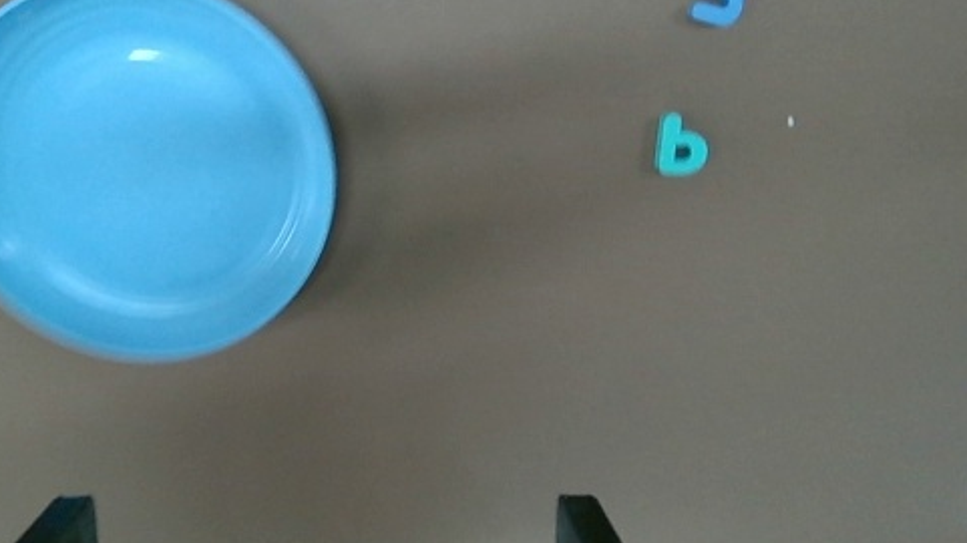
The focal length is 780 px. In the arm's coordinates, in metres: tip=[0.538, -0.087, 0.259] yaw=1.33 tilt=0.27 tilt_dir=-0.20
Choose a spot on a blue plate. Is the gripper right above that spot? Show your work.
Blue plate: at (133, 163)
Going straight down, the gripper lands at: (351, 164)
Offset right in the image ≈ -0.112 m
Offset up in the image ≈ 0.006 m
Image right, in the arm's axes = (cos(yaw), sin(yaw)) = (cos(1.33), sin(1.33)) = (0.238, 0.971)
Image up, in the arm's axes = (-sin(yaw), cos(yaw)) = (-0.971, 0.238)
Move = offset right × image right + offset up × image up = -0.112 × (0.238, 0.971) + 0.006 × (-0.971, 0.238) = (-0.032, -0.107) m
New position = tip + move = (0.538, -0.087) + (-0.032, -0.107) = (0.506, -0.194) m
Distance to move = √((-0.032)² + (-0.107)²) = 0.112 m
Lined up (within 0.02 m)? 0.112 ≥ 0.02, so no
